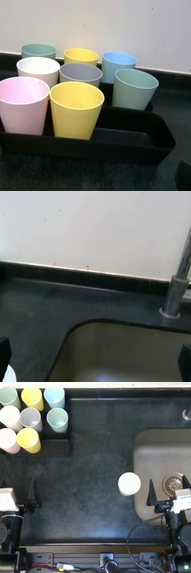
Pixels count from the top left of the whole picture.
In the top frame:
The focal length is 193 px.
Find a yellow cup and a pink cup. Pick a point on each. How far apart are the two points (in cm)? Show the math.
Yellow cup: at (76, 109), depth ≈ 23.7 cm
Pink cup: at (22, 105), depth ≈ 23.6 cm
Offset in the image plane ≈ 6.6 cm
Depth offset = 23.7 - 23.6 = 0.1 cm
Distance = √(offset in the image plane² + depth offset²) = √(6.6² + 0.1²) = 6.6 cm
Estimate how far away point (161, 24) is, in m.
0.43
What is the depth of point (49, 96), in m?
0.26
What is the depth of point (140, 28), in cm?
43.5
